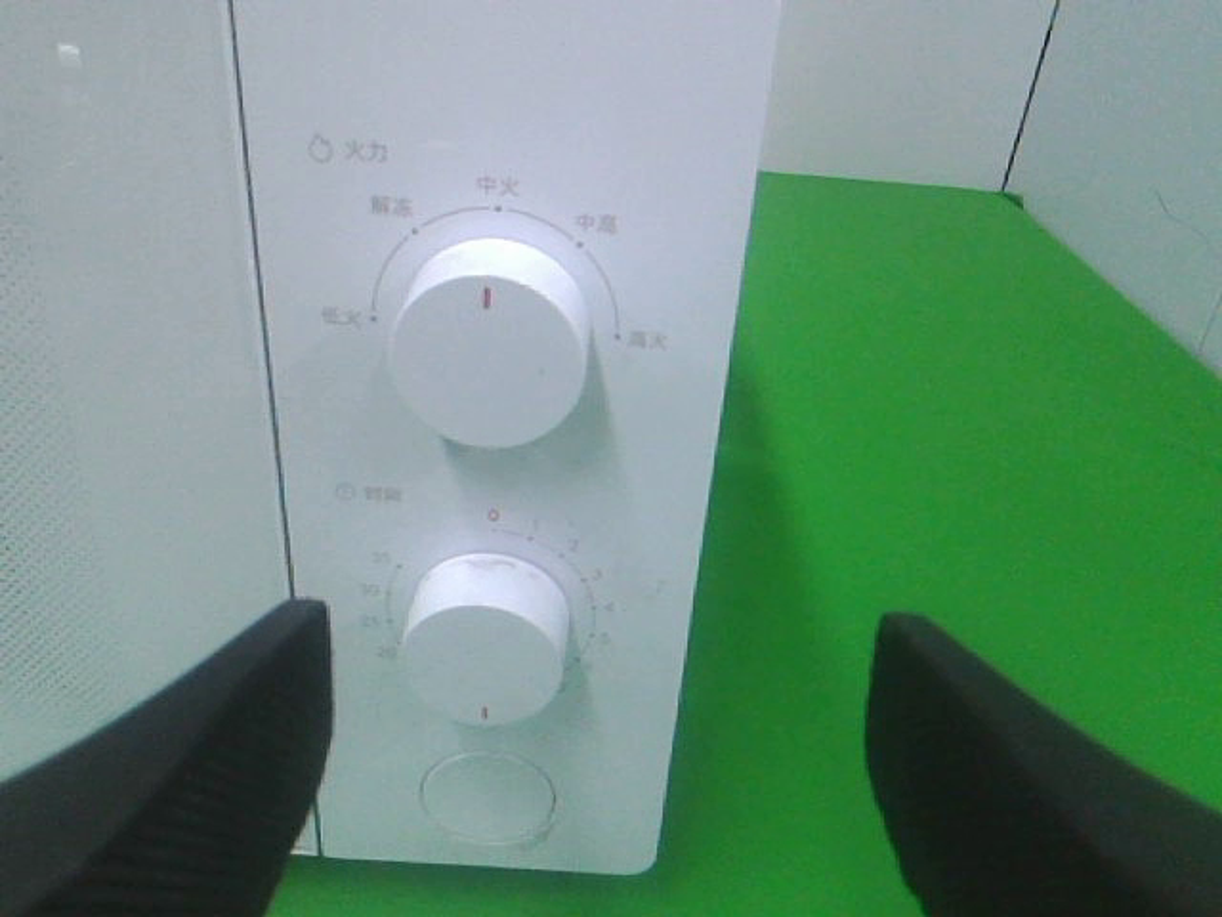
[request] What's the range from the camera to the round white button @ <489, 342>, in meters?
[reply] 0.172
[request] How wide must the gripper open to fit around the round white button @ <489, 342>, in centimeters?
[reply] 3.5
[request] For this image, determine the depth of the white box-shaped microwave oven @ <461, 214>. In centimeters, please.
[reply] 17.7
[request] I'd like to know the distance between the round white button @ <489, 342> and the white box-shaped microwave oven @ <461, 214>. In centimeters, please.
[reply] 2.5
